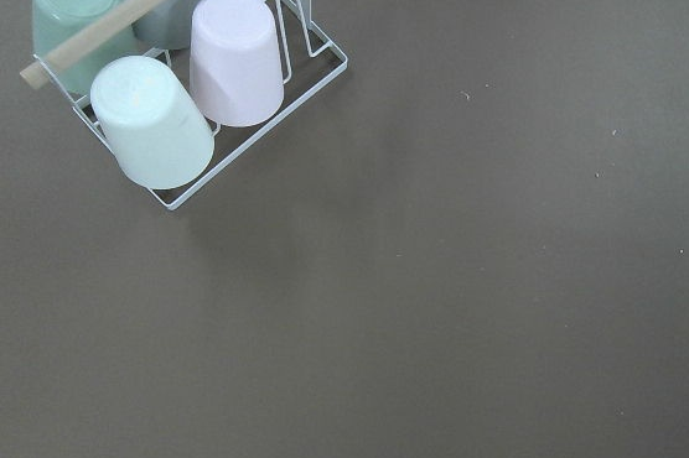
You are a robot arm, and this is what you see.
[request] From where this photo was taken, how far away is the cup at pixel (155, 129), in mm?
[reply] It's roughly 395 mm from the lens.
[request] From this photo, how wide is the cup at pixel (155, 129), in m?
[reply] Roughly 0.065 m.
